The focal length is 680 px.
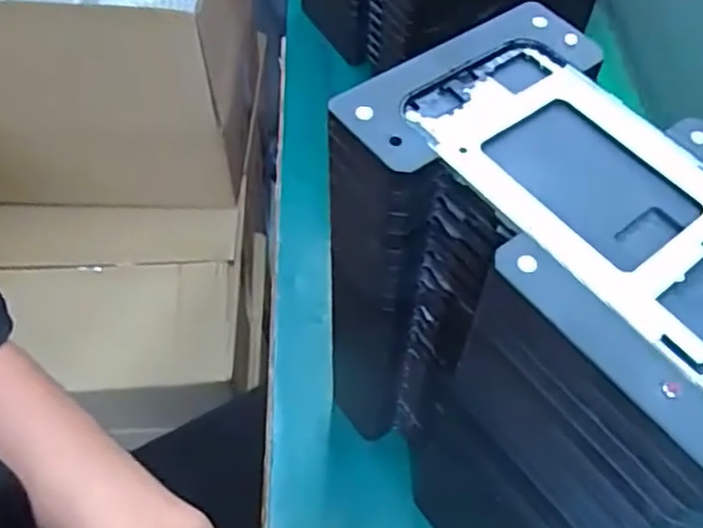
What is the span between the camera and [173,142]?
32.62 inches

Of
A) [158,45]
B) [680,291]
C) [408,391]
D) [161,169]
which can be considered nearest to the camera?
[680,291]

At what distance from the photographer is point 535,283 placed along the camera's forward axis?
8.14 inches

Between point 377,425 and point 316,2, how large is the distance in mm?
433

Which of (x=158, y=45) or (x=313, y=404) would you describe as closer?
(x=313, y=404)

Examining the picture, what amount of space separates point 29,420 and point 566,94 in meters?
0.335

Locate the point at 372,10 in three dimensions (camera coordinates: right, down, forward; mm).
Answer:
(21, -232, 617)

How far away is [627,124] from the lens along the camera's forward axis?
248 mm

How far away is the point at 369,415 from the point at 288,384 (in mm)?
68

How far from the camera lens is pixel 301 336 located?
19.59 inches

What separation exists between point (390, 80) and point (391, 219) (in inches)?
2.05

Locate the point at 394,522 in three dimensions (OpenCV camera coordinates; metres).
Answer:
(0.028, 0.159, 0.424)

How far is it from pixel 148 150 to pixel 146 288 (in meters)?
0.175

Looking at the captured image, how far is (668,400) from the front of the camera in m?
0.184

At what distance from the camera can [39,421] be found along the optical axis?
40.1cm

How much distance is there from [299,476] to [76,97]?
1.747 feet

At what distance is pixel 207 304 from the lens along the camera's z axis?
2.910 feet

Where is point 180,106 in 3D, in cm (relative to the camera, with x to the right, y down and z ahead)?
(-19.1, -17.8, 78.1)

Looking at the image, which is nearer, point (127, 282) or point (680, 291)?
point (680, 291)

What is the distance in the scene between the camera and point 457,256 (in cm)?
26.7

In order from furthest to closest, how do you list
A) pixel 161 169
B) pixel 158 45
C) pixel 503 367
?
pixel 161 169
pixel 158 45
pixel 503 367

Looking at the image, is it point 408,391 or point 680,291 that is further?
point 408,391

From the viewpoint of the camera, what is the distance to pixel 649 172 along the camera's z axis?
9.43 inches
